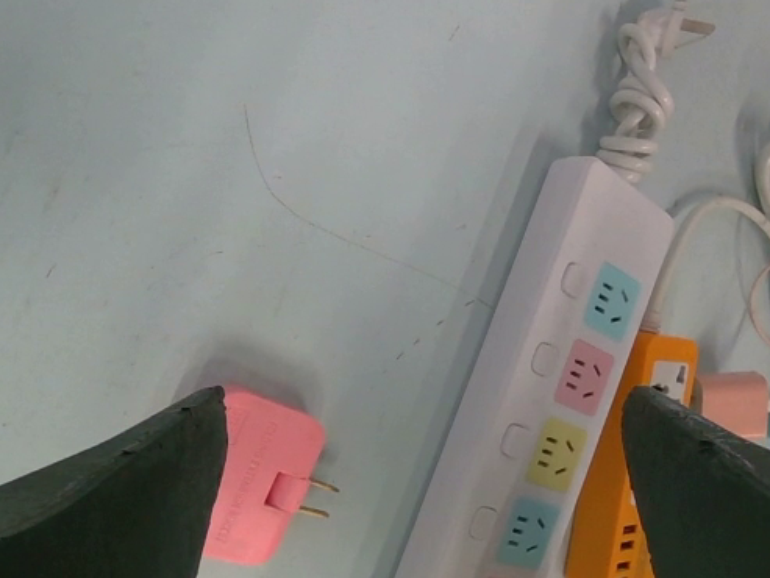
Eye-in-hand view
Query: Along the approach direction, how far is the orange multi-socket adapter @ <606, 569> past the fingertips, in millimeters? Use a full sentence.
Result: Depth-wise, along the approach, the orange multi-socket adapter @ <606, 569> lies in front of the fingers by 53 mm.
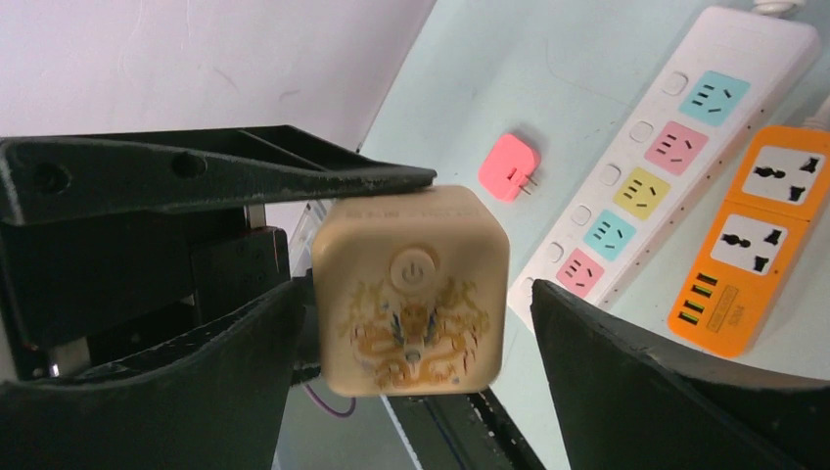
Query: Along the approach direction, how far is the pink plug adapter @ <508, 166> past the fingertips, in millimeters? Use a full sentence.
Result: Depth-wise, along the approach, the pink plug adapter @ <508, 166> lies in front of the fingers by 270 mm.
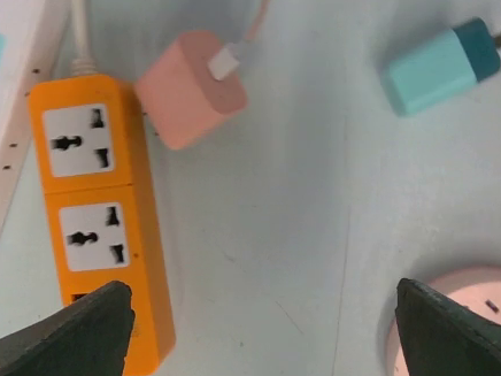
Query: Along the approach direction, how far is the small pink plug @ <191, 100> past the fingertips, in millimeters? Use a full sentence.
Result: Depth-wise, along the approach, the small pink plug @ <191, 100> lies in front of the fingers by 111 mm.
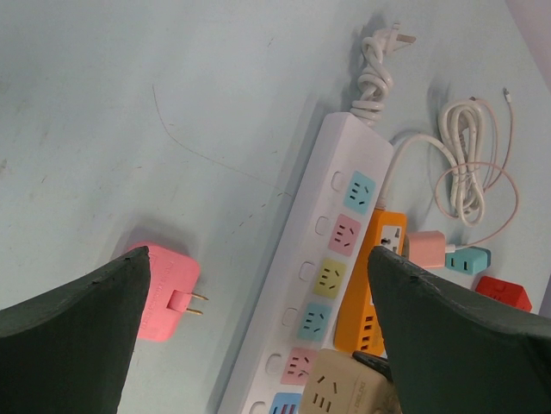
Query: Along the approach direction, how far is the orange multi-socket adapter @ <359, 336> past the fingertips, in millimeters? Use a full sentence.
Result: Depth-wise, along the approach, the orange multi-socket adapter @ <359, 336> lies in front of the fingers by 61 mm.
